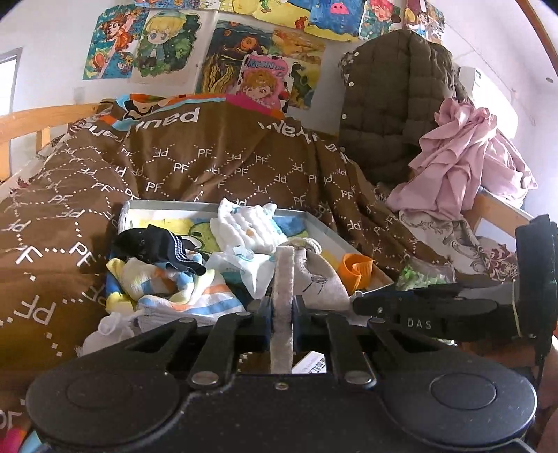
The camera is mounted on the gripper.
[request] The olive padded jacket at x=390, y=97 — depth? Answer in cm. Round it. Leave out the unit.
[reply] 77
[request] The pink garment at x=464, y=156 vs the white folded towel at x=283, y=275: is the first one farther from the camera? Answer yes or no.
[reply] Yes.
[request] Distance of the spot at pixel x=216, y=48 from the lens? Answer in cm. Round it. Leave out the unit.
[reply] 87
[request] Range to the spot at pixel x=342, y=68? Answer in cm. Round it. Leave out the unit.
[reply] 93
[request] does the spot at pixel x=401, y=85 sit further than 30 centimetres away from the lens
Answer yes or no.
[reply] Yes.
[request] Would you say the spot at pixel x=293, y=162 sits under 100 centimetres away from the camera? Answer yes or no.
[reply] Yes.
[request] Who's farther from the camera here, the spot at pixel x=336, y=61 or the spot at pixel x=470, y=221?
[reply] spot at pixel x=336, y=61
